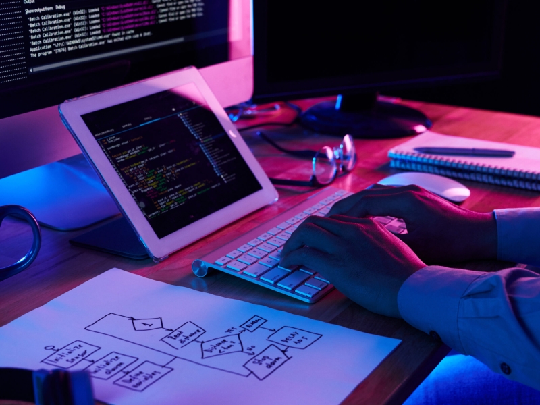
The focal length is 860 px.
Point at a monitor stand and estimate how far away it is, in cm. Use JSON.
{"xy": [364, 117], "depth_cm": 133.9}
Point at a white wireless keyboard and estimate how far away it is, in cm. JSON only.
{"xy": [268, 250], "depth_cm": 89.6}
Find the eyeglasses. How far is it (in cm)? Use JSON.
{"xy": [320, 162], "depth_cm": 111.3}
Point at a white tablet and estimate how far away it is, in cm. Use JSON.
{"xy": [168, 158], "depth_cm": 95.7}
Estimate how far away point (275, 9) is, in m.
1.175
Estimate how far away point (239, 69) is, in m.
1.179
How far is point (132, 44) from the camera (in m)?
1.033
